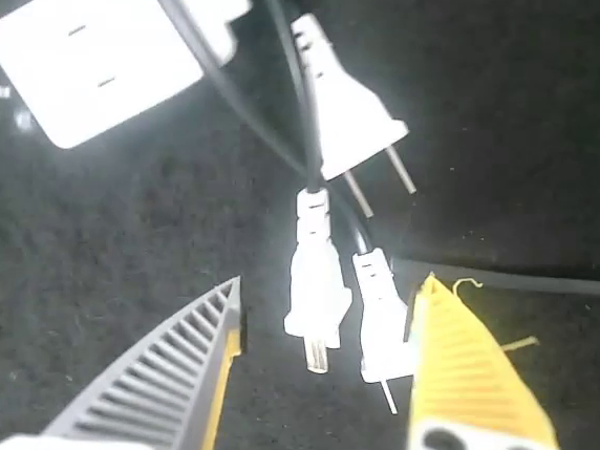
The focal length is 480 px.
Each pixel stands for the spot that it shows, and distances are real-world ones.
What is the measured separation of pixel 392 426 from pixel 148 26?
139 mm

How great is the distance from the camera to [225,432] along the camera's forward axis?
0.540 ft

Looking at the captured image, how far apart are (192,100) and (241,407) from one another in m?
0.101

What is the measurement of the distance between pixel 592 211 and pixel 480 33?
5.8cm

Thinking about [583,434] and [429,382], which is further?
[583,434]

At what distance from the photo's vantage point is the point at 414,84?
0.123 m

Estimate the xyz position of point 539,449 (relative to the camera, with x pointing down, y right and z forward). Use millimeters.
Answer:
(34, 36, 72)

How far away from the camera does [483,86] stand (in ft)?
0.404

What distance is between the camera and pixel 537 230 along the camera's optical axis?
0.135 m

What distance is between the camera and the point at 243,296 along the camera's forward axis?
0.480 ft

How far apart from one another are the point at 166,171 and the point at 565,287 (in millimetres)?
120

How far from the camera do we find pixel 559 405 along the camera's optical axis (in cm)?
15.5

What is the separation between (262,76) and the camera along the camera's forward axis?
0.123 m

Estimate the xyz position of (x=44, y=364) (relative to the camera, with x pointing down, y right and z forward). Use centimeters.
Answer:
(4.7, -8.5, 16.0)

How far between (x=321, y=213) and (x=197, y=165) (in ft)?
0.121

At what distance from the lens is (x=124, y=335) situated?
15.3cm

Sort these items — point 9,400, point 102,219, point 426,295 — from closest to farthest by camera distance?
1. point 426,295
2. point 102,219
3. point 9,400

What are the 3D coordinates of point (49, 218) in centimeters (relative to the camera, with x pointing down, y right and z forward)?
(-0.2, -7.4, 14.1)

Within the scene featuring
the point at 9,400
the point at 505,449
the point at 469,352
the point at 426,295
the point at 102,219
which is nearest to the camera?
the point at 505,449

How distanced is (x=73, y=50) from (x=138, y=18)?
0.67 inches

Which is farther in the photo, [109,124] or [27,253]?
[27,253]

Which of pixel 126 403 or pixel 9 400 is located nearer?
pixel 126 403

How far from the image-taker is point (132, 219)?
0.457 feet
